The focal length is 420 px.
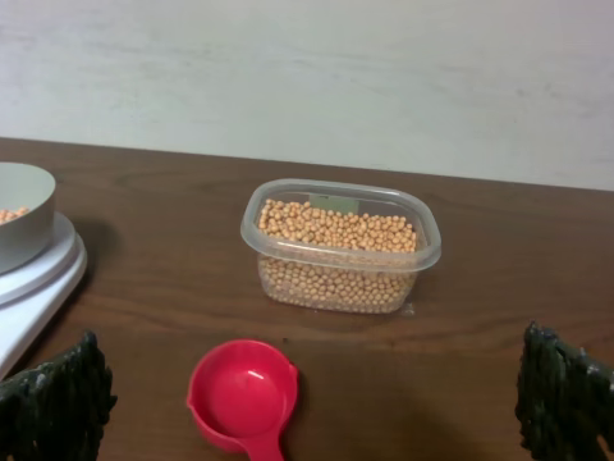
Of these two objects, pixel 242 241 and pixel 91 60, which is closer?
pixel 242 241

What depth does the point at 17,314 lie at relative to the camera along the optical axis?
0.291 m

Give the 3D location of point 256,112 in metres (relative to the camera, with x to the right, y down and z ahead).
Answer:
(-0.070, -0.165, 0.579)

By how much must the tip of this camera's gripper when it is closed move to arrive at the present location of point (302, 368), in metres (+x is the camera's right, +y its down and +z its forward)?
(-0.003, 0.064, 0.204)

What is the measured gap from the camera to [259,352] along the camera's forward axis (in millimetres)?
269

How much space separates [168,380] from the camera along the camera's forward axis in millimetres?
281

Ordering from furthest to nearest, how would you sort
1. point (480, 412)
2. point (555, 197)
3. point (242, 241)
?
point (555, 197), point (242, 241), point (480, 412)

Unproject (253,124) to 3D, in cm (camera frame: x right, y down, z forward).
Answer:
(-7.5, -15.0, 58.9)

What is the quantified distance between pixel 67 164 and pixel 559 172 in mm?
713

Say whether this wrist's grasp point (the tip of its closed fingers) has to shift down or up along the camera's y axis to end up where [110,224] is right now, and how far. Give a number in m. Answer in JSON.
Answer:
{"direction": "up", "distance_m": 0.041}

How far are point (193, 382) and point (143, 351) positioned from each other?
7.1cm

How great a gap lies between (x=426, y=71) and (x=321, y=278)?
0.372 metres

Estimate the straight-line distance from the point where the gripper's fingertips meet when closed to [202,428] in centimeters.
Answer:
16.3

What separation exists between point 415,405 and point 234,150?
442 mm

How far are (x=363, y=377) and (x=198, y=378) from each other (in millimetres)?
116

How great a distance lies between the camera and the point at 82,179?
1.708ft

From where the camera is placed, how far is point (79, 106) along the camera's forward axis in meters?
0.576

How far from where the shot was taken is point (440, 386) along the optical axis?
0.294m

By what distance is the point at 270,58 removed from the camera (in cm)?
54.3

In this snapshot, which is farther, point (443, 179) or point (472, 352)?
point (443, 179)

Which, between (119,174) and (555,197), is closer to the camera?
(119,174)

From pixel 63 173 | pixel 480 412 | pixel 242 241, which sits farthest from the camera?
pixel 63 173

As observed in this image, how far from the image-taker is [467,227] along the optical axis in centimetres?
49.6

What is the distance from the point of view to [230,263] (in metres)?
0.397

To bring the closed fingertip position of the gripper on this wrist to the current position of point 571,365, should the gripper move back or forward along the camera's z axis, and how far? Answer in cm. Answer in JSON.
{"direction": "back", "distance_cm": 2.0}

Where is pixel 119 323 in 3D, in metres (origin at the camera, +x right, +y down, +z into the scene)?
(-0.146, 0.072, 0.322)

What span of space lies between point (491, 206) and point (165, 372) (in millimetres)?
450
